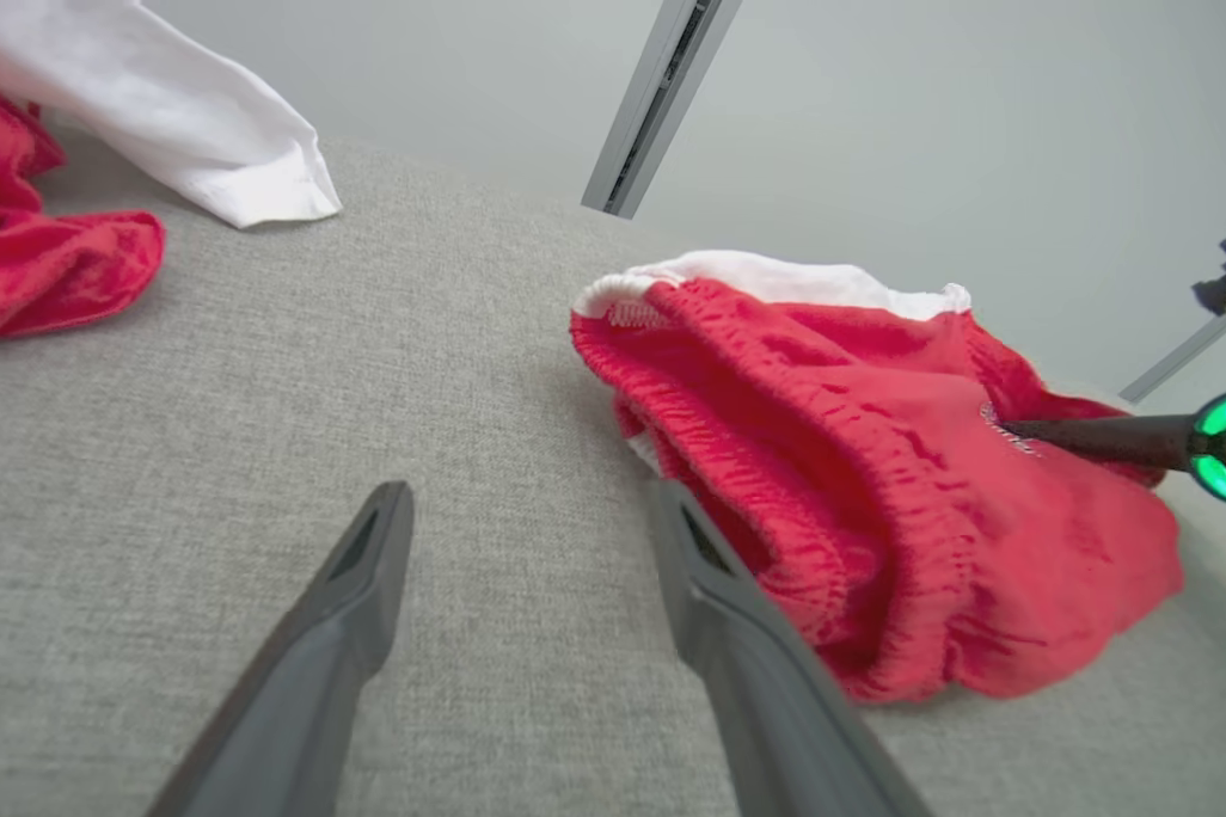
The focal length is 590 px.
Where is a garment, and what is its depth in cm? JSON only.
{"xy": [960, 553], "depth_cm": 11.2}
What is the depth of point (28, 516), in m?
0.10
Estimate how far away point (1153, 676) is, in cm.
19.2
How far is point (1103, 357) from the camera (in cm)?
94.3
